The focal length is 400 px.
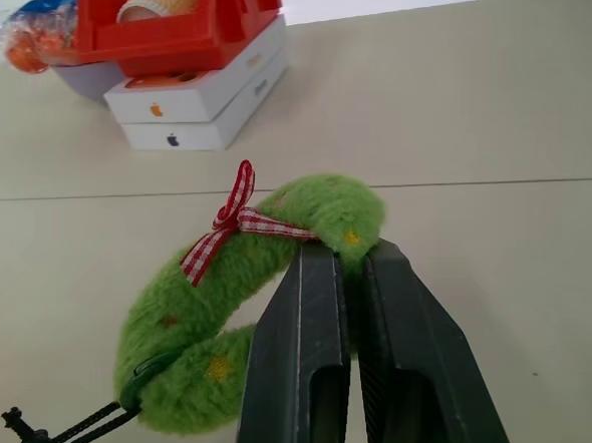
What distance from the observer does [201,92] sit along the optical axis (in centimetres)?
29.6

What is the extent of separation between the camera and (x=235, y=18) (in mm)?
331

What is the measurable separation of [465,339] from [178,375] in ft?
0.203

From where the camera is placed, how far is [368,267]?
77 millimetres

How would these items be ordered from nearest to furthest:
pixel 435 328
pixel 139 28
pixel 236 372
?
pixel 435 328 < pixel 236 372 < pixel 139 28

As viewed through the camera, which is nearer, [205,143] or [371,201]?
[371,201]

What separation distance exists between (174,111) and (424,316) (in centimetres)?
28.5

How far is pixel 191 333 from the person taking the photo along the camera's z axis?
9.8 cm

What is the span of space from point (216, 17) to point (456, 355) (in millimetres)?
309

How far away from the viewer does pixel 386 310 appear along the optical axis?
6.6 cm

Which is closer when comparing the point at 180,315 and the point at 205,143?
the point at 180,315

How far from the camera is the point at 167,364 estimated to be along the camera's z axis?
0.092 m

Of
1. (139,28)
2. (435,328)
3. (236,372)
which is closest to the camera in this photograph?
(435,328)

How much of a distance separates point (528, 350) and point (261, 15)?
0.365 metres

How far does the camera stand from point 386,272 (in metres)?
0.075

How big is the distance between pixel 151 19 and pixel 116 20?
0.035 m

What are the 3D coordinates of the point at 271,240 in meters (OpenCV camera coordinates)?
(-0.006, 0.005, 0.103)

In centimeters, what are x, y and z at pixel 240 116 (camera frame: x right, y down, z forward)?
(-4.8, -9.0, 34.2)

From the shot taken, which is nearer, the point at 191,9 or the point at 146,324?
the point at 146,324

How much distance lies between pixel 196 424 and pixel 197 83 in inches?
10.42

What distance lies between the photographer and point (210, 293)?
10.3 cm

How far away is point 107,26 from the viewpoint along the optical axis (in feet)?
1.033

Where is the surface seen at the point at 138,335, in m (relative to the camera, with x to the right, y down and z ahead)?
(-0.038, 0.028, 0.096)
